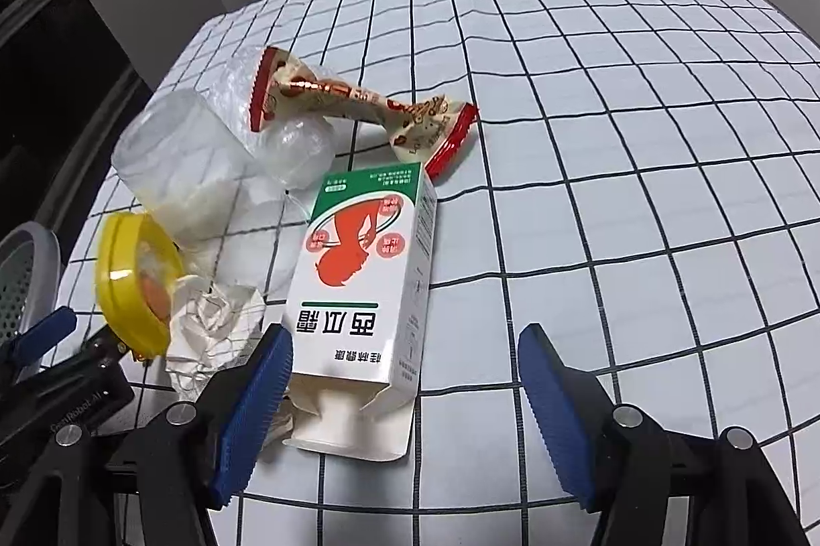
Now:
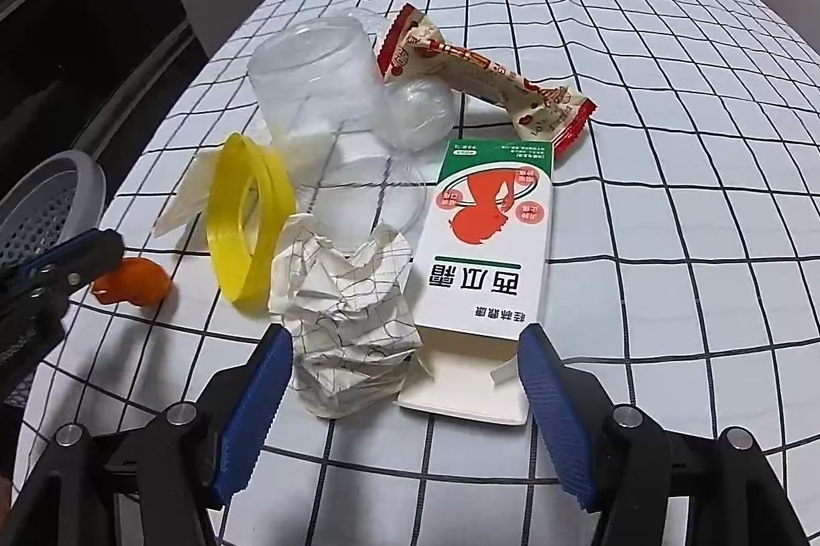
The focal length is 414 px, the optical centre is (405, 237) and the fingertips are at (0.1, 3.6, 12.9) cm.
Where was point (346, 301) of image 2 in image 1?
[205, 362]
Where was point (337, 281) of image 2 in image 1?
[208, 341]
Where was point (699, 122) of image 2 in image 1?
[611, 99]
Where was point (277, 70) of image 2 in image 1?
[133, 157]
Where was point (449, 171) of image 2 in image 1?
[320, 211]
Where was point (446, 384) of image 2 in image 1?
[330, 422]
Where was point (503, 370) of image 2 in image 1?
[371, 408]
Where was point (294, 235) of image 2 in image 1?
[185, 296]
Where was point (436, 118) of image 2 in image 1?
[311, 156]
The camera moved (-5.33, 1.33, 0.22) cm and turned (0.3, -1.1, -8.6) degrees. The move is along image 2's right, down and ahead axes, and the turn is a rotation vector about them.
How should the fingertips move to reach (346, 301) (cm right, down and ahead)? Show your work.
In image 1: (205, 362)
Lens distortion: too large to triangulate
Depth ≈ 13.1 cm
Right of the camera = (x - centre x) × depth / focal length = (346 - 405) × 13.1 / 414 = -1.9 cm
Down from the camera = (y - centre y) × depth / focal length = (301 - 237) × 13.1 / 414 = 2.0 cm
Offset = (right, down, depth) - fingertips = (-1.9, 2.0, 13.1) - (0.1, 3.6, 12.9) = (-2.0, -1.6, 0.2) cm
Is that point where the fingertips would close? maybe
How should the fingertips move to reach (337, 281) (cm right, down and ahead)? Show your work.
In image 1: (208, 341)
Lens distortion: too large to triangulate
Depth ≈ 13.5 cm
Right of the camera = (x - centre x) × depth / focal length = (337 - 405) × 13.5 / 414 = -2.2 cm
Down from the camera = (y - centre y) × depth / focal length = (281 - 237) × 13.5 / 414 = 1.4 cm
Offset = (right, down, depth) - fingertips = (-2.2, 1.4, 13.5) - (0.1, 3.6, 12.9) = (-2.3, -2.2, 0.6) cm
Is that point where the fingertips would close? no
